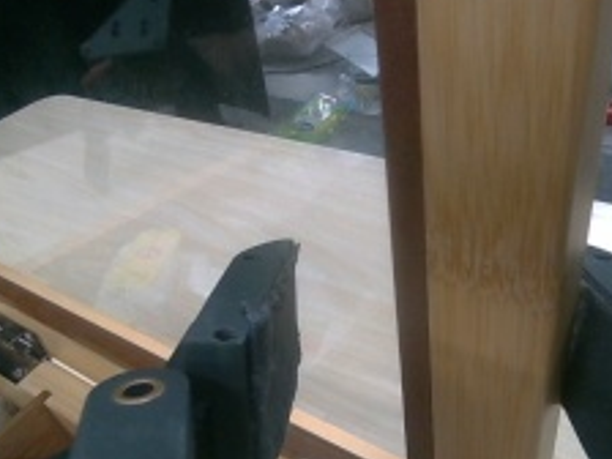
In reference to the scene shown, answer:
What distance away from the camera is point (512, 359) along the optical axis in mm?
74

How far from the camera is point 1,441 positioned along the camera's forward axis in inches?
7.27

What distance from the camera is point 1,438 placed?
18.5 cm

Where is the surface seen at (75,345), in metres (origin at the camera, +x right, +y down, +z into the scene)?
(-0.071, 0.036, 0.192)

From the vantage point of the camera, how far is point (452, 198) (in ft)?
0.220

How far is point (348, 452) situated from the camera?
0.118 metres

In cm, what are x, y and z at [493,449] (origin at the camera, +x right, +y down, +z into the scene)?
(2.7, 3.2, 8.3)

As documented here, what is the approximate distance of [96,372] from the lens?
19.0cm

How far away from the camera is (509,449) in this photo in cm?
8.2

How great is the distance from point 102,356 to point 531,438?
0.460ft

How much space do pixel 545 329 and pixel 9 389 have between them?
198mm

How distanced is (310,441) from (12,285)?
0.446ft

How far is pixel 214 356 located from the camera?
0.239 ft

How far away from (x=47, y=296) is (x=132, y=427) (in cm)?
15.8

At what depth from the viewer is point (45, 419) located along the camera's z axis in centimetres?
19.4

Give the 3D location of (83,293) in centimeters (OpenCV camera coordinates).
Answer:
(-6.9, 2.0, 19.2)
